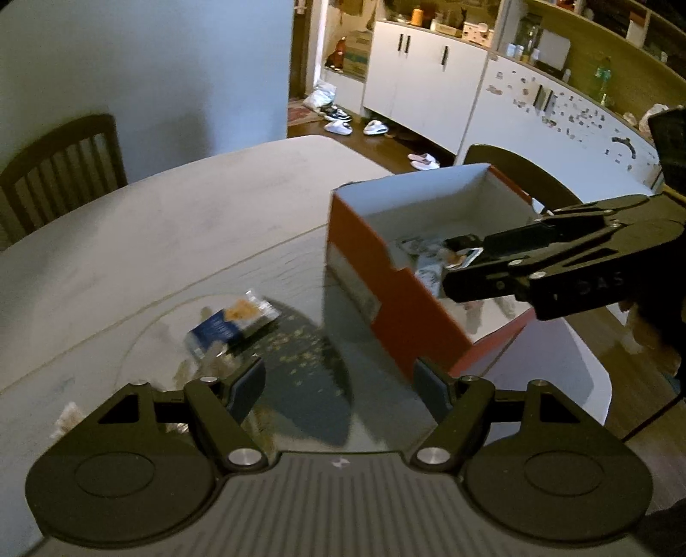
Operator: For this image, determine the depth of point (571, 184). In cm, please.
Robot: 141.8cm
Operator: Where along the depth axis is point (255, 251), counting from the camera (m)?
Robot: 0.409m
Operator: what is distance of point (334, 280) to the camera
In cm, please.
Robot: 39.5cm
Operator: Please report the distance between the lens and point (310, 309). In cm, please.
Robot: 36.2cm
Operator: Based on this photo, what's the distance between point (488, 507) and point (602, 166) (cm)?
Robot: 194.4cm
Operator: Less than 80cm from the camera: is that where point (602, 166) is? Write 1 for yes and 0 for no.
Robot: 0
